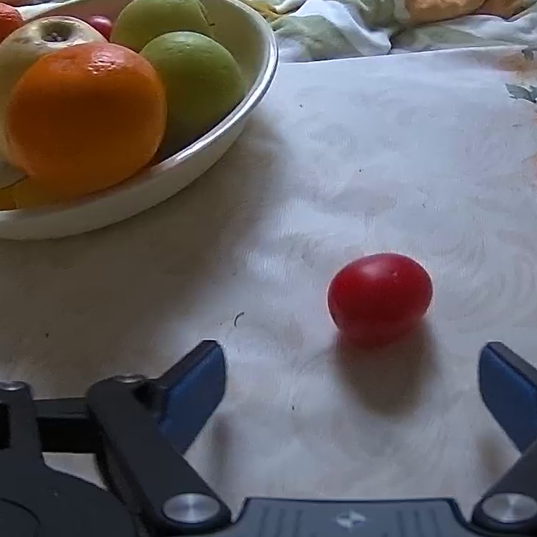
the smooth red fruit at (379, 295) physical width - 1.3 in
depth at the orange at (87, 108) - 6.0 in
